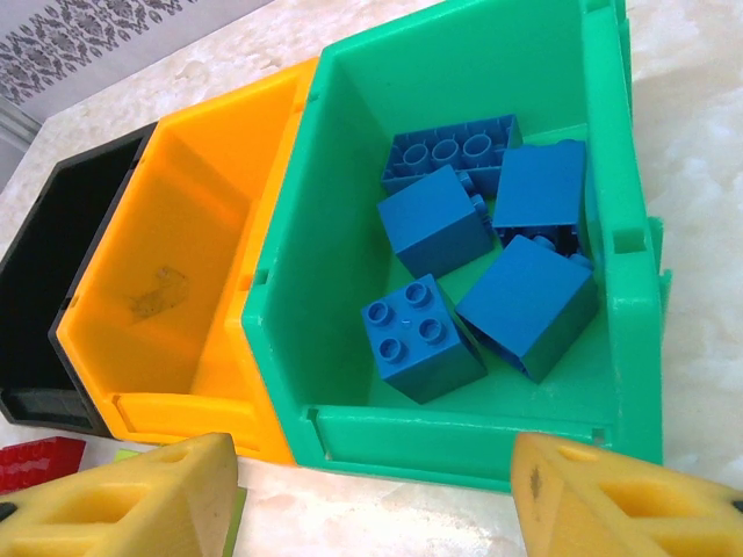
Prompt: Which vertical edge of the frame is the closest one to the orange bin located at (x=197, y=232), left or right?
Response: left

Prompt: To tow the orange bin located at (x=197, y=232) further from the centre of the photo, which side of it should the rope be tied to, right or left?
Response: left

